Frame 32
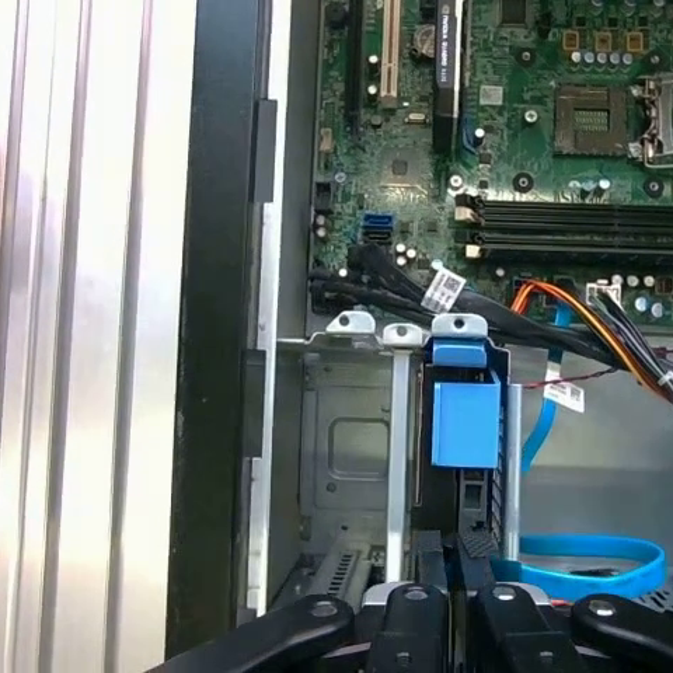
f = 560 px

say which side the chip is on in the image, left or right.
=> Right.
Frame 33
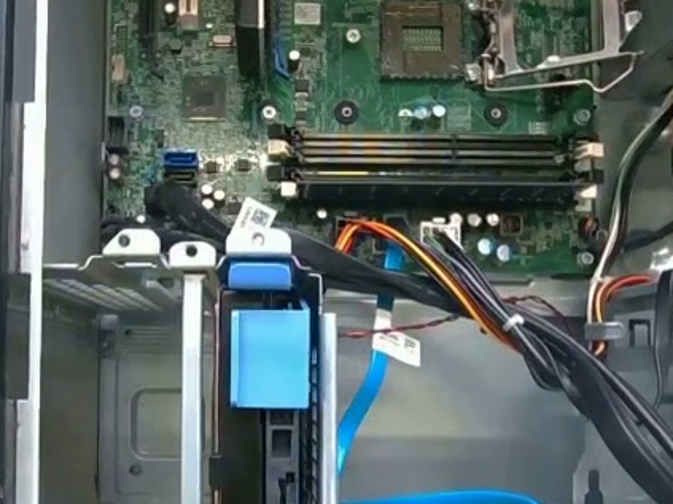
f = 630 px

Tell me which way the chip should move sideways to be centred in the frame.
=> Right.
